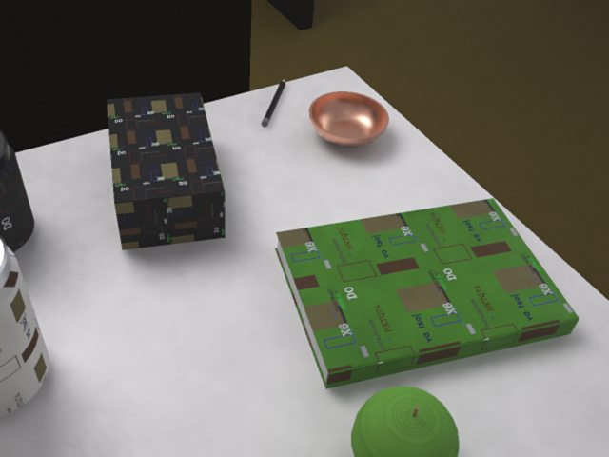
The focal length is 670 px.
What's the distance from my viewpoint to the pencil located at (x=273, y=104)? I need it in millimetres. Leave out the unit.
832

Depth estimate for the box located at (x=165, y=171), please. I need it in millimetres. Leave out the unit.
641

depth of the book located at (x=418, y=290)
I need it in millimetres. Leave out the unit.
613

